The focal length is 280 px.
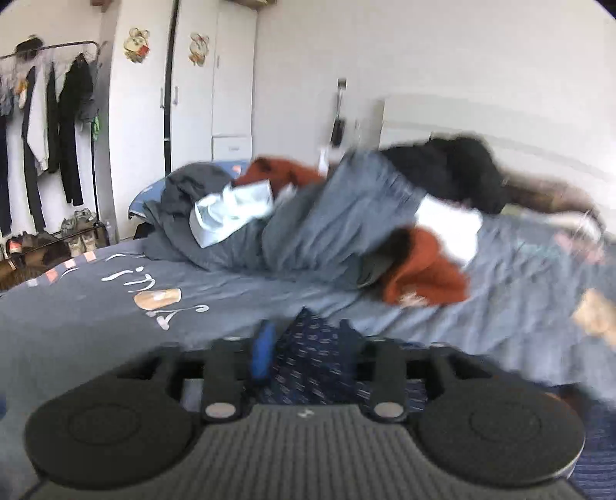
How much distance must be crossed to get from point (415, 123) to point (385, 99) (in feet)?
0.756

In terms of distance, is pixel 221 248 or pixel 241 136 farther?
pixel 241 136

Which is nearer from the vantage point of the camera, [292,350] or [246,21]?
[292,350]

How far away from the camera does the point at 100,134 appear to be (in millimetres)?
1293

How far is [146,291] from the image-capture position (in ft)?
1.122

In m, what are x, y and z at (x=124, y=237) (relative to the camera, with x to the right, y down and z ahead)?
(-1.123, -0.131, 1.537)

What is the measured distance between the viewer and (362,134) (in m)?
1.562

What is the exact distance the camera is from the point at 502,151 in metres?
1.041

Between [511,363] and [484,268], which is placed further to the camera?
[484,268]

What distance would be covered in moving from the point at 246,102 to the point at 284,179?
1.814 meters

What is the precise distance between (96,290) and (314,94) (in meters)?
1.795

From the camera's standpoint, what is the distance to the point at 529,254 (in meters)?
0.550

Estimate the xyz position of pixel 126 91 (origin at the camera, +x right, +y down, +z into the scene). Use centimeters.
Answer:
(-103.1, -96.3, 120.8)

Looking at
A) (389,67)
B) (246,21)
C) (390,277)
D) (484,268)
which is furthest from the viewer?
(246,21)

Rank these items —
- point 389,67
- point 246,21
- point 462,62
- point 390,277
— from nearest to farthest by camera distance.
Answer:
point 390,277 → point 462,62 → point 389,67 → point 246,21

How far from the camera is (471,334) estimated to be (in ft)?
0.987

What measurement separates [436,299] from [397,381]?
0.333 m

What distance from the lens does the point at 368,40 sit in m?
1.328

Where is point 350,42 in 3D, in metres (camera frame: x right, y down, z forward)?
(0.287, -1.339, 1.395)

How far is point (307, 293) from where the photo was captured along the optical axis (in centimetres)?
37.0

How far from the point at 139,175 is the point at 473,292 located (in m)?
1.768

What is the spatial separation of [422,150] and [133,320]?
1.162 meters

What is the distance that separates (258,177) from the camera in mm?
530
